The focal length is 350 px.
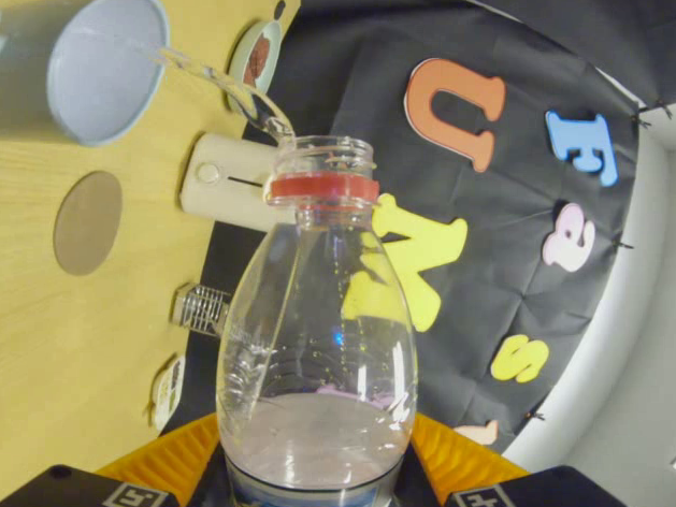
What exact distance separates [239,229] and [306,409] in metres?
0.75

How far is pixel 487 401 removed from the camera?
3.710ft

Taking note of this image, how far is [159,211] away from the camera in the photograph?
425mm

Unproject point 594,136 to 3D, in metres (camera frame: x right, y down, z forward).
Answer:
(0.911, -0.480, 0.927)

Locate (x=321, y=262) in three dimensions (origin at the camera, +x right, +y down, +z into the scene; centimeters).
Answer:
(-0.4, 0.3, 9.3)

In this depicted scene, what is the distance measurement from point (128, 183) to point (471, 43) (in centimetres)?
96.3

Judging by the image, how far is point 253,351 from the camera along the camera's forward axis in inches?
3.47

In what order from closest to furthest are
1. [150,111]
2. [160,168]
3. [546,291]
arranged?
[150,111] → [160,168] → [546,291]

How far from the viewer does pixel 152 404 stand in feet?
1.92

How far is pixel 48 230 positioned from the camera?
21.0 cm

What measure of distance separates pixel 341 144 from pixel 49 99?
107 mm

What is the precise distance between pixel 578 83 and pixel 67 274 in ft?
4.67

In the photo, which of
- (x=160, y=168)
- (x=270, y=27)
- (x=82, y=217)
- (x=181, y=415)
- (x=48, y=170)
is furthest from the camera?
(x=181, y=415)

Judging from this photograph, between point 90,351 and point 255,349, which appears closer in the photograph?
point 255,349

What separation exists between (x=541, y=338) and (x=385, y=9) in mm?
1305

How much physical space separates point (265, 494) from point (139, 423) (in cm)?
63.7

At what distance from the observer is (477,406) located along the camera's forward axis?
112.7 cm

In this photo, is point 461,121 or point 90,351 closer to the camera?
point 90,351

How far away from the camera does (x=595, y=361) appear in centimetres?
129.1

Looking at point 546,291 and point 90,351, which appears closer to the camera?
point 90,351

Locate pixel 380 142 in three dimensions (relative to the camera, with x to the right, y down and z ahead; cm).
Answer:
(10.7, -31.0, 81.4)

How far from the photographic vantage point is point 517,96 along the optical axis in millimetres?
845

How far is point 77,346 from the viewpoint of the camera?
288 mm
